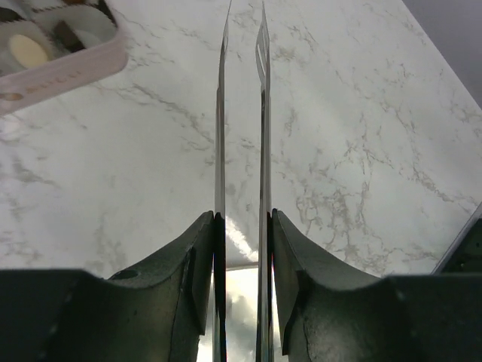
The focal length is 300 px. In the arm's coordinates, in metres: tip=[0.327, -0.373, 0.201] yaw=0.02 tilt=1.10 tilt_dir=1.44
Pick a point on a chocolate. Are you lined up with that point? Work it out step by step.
Chocolate: pixel (68, 38)
Going straight down, the gripper lands at: (195, 231)
Error right in the picture ≈ -0.138 m
Error up in the picture ≈ 0.191 m
Picture right, in the arm's axes = (cos(yaw), sin(yaw)) = (cos(0.02), sin(0.02)) = (1.000, 0.020)
Picture up, in the arm's axes = (-sin(yaw), cos(yaw)) = (-0.020, 1.000)
Move = error right · picture right + error up · picture up = -0.138 · (1.000, 0.020) + 0.191 · (-0.020, 1.000) = (-0.142, 0.188) m
New position = tip + move = (0.327, -0.373) + (-0.142, 0.188) = (0.185, -0.185) m
Length of the move = √((-0.142)² + 0.188²) = 0.236 m
Lined up (within 0.02 m)? 0.236 ≥ 0.02, so no
